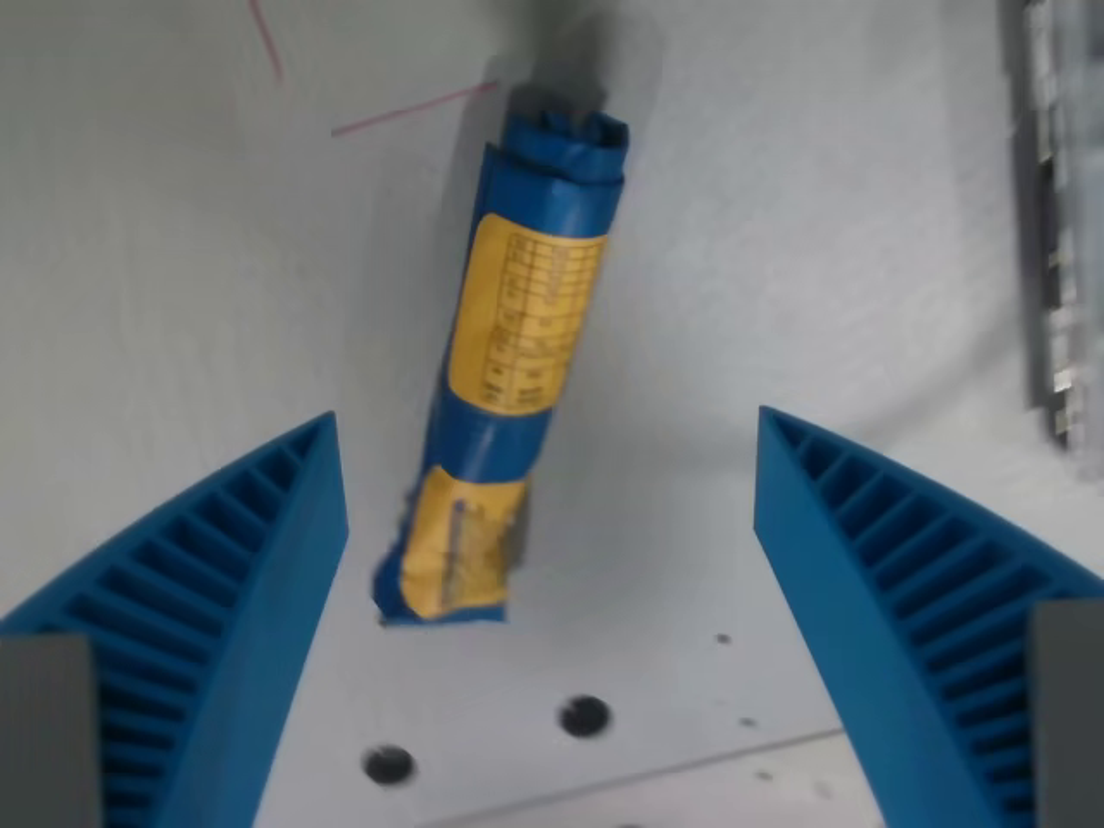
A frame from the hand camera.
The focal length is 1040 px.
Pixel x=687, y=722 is 0.0 inches above the work surface.
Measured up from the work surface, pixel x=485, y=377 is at 1.3 inches.
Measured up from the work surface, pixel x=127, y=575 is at 7.3 inches.
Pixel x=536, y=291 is 1.4 inches above the work surface.
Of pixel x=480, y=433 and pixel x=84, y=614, pixel x=84, y=614 is higher.
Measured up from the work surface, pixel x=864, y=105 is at 0.0 inches.
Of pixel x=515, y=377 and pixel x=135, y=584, pixel x=515, y=377 is lower.
